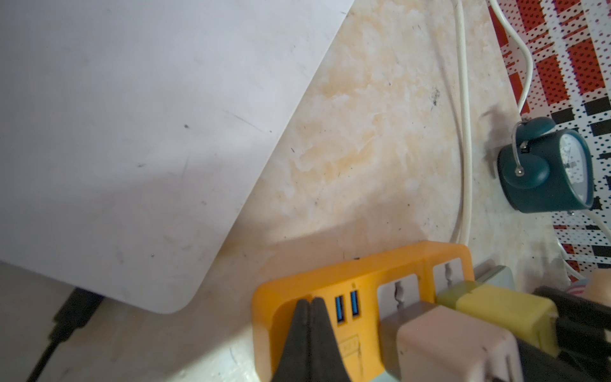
How far is the surface at (208, 293) from where the picture was taken?
Answer: 4.2 in.
Determine whether the teal alarm clock at pixel (542, 172) or the white laptop at pixel (132, 132) is closer to the camera.
Answer: The white laptop.
Please report the distance between the lens and the surface at (529, 251).
Answer: 11.0 in.
How far does the white laptop at pixel (132, 132) sit from the teal alarm clock at pixel (542, 172)?
Answer: 13.4 in.
Depth-wise, how much farther is the surface at (239, 261) than the surface at (118, 222)?
Answer: 1.2 in.
How far from the camera would you say the surface at (86, 235) is?
Answer: 3.1 in.
